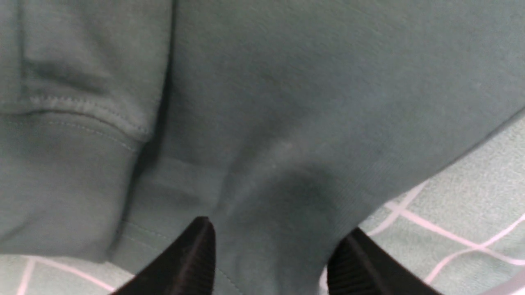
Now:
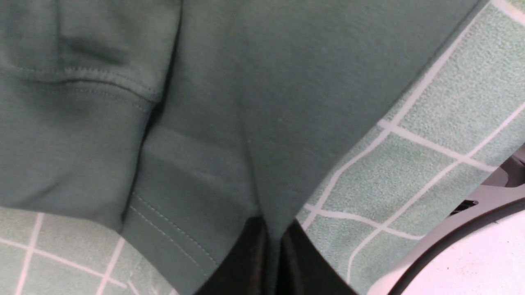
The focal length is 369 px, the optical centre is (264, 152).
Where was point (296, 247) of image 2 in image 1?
on the gripper
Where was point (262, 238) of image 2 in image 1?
on the gripper
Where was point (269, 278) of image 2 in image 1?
on the gripper
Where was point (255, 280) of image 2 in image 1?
on the gripper
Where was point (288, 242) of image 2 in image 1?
on the gripper
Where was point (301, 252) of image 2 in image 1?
on the gripper
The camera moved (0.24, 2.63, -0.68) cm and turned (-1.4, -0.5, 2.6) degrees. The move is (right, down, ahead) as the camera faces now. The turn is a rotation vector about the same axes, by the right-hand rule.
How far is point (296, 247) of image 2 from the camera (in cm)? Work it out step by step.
Same point in image 1: it moves with the camera, so can't triangulate
Depth ≈ 9.4 cm
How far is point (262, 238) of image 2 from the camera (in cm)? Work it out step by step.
Same point in image 1: it moves with the camera, so can't triangulate
Depth ≈ 9.9 cm
